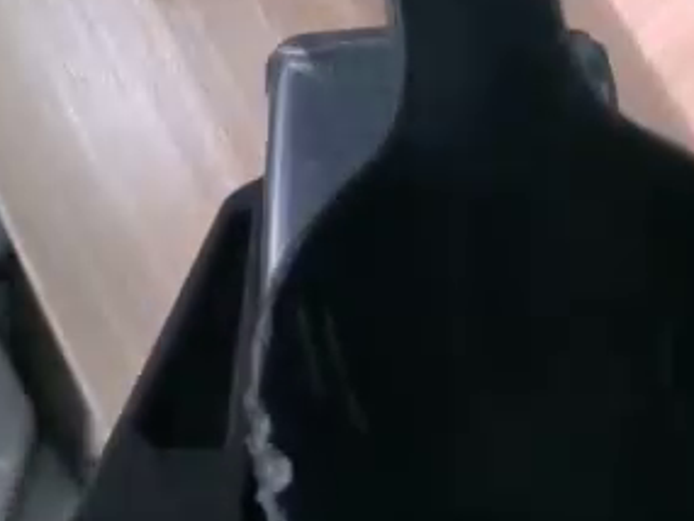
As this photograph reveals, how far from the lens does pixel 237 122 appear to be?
0.48m

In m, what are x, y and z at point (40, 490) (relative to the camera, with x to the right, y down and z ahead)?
(-0.418, 0.313, 1.085)

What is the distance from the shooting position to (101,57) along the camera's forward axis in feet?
1.54

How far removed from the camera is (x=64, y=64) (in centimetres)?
46.1

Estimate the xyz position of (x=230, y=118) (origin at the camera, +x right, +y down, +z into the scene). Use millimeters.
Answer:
(-71, -87, 483)

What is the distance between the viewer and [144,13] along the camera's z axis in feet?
1.60

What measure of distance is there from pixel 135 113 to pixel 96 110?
0.02 meters

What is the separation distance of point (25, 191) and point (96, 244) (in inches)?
1.90

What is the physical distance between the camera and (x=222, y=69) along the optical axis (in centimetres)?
49.2

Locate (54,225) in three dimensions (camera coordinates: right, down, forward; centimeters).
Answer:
(-15.8, -2.0, 43.0)

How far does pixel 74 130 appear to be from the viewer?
0.45m

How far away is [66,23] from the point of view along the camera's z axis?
0.47 metres

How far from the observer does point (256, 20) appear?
511 millimetres

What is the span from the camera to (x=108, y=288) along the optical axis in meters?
0.43
